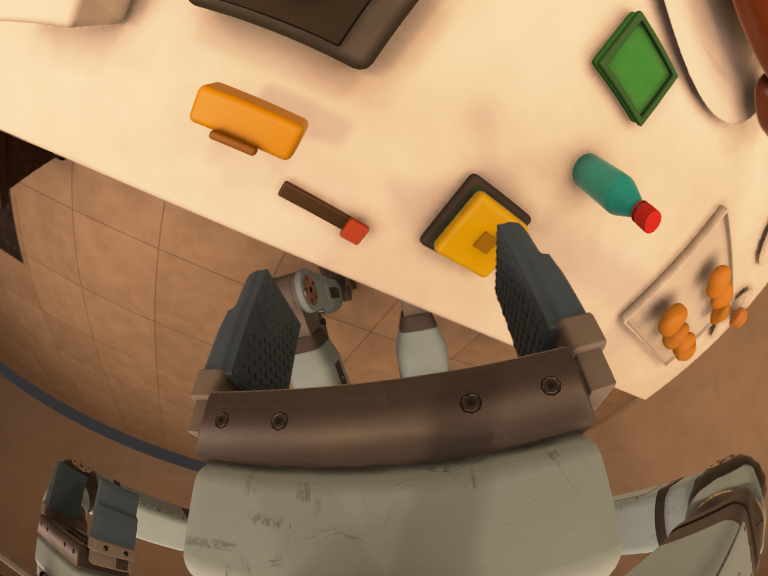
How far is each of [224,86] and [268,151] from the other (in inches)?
2.65

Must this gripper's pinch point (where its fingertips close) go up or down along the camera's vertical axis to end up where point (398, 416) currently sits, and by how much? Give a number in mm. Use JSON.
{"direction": "down", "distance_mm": 30}

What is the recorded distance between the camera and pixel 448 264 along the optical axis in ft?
1.36

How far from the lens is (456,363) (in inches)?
77.59

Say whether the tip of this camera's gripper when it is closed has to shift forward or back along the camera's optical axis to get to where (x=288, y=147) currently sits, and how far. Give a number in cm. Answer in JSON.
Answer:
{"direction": "forward", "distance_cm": 6.9}

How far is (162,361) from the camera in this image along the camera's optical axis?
1.79 m

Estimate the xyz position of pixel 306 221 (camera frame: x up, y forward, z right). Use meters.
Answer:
(0.079, 0.354, -0.092)

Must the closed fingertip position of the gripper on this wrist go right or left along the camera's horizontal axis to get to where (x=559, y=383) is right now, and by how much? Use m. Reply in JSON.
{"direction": "right", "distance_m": 0.036}

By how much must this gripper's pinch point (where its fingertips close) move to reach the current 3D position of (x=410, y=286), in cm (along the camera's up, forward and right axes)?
(-0.1, 30.4, 3.6)

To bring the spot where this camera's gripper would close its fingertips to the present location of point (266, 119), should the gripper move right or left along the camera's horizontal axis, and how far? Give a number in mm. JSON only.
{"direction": "left", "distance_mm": 83}

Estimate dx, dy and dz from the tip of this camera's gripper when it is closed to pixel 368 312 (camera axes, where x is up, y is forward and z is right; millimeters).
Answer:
(-129, 1452, -81)

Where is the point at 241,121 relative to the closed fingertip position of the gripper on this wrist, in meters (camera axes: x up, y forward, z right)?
(0.115, 0.050, -0.102)

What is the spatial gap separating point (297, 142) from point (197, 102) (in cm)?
8.4

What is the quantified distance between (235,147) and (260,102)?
4.0 centimetres

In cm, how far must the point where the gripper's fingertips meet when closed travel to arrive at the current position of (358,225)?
22.5

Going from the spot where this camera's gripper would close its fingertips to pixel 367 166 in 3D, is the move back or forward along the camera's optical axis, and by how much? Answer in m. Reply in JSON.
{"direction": "forward", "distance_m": 0.184}

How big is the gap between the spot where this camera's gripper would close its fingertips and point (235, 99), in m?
0.17

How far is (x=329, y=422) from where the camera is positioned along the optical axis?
0.06m

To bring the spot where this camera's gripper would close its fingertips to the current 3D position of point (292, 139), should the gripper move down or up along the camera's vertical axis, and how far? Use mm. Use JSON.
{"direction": "up", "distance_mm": 102}

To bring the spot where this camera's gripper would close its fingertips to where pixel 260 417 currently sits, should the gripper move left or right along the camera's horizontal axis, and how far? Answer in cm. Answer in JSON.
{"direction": "left", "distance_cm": 3.1}
